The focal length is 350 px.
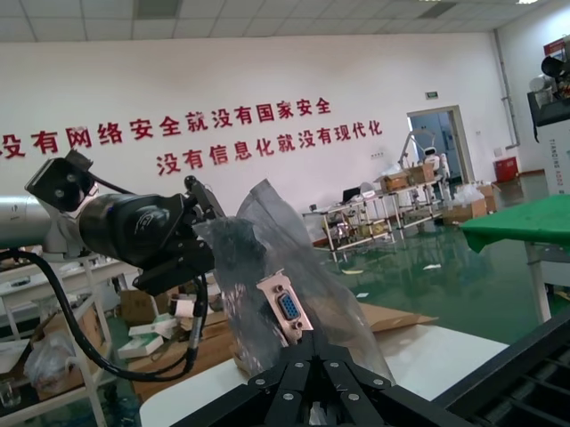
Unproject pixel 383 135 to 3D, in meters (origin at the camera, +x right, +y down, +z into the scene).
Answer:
(1.703, -1.415, 6.159)

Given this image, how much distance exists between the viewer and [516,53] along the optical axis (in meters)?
6.667

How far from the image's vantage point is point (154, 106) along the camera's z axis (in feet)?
15.780

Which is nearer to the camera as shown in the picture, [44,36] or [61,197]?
[61,197]

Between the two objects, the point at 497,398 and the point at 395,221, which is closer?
the point at 497,398

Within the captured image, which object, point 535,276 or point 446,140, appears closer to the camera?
point 535,276

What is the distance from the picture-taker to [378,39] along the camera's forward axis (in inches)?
242.76

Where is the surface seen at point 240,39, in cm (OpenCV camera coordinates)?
(-71.1, -267.3, 526.0)

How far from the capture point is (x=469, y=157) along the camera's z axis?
22.287 feet

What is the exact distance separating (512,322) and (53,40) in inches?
220.80

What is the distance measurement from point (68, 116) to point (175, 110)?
4.408 ft

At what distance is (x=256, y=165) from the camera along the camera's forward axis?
533.9 cm

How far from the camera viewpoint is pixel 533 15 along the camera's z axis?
6276 mm

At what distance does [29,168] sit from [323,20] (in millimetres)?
4563

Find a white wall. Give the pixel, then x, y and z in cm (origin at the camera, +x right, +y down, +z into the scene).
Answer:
(268, 72), at (-28.7, -223.3, 542.2)

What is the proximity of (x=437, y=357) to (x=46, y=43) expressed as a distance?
549.6 centimetres

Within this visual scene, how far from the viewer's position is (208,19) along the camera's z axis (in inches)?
182.35

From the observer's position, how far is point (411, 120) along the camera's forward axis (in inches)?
253.40
